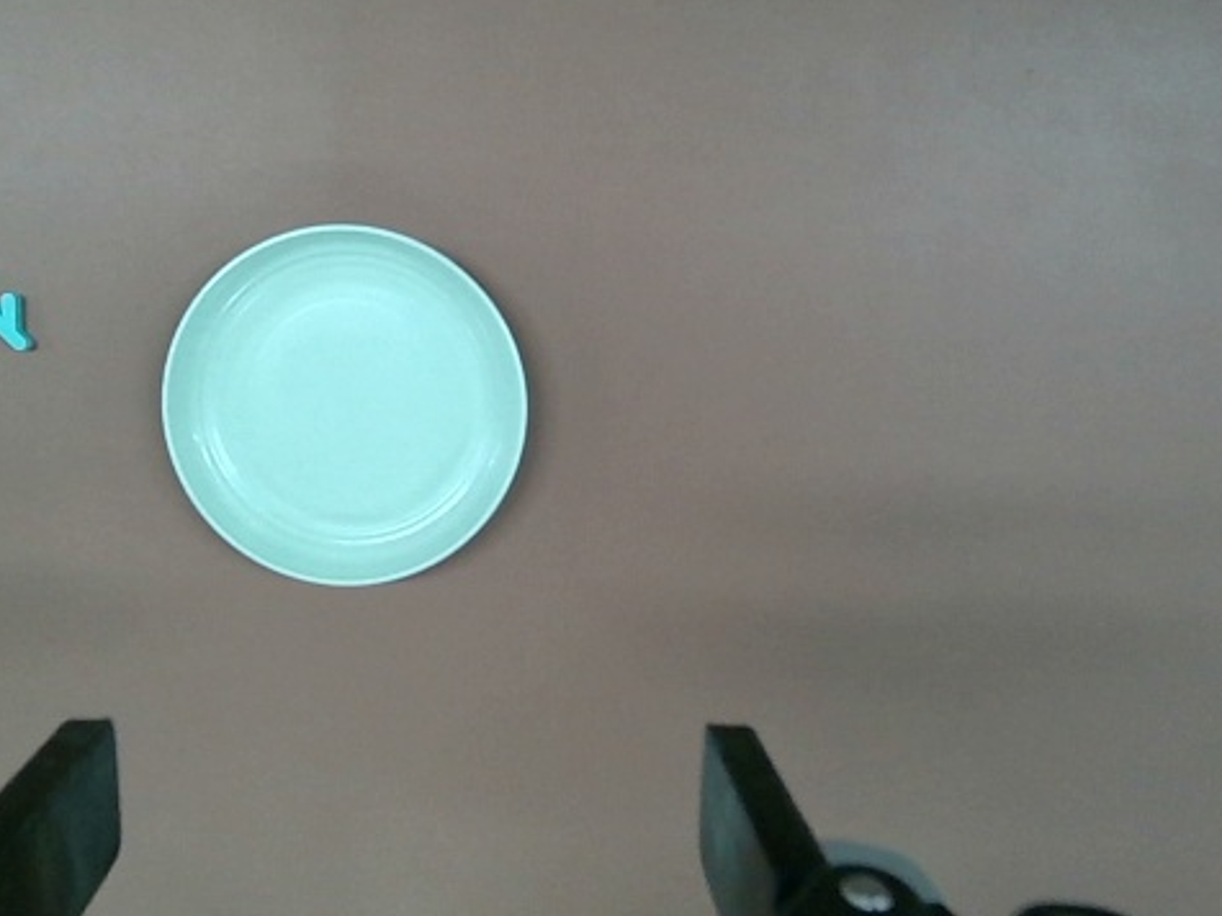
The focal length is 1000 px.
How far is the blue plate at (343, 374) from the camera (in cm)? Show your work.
True size ≈ 19.9 cm
Edges: (163, 405), (526, 405)
Apparent size = 526 - 163 = 363 px
Depth = focal length · true size / apparent size = 1000 · 19.9 / 363 = 54.8 cm
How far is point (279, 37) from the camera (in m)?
0.542
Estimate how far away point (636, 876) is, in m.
0.601
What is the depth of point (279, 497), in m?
0.571
